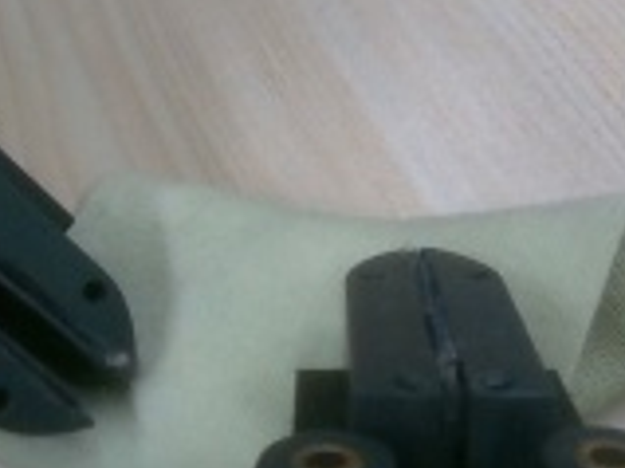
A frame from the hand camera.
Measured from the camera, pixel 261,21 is 6.8 inches away.
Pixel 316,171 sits 6.1 inches from the camera.
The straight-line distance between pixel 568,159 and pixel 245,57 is 2.6 inches.
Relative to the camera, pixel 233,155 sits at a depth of 6.2 inches.
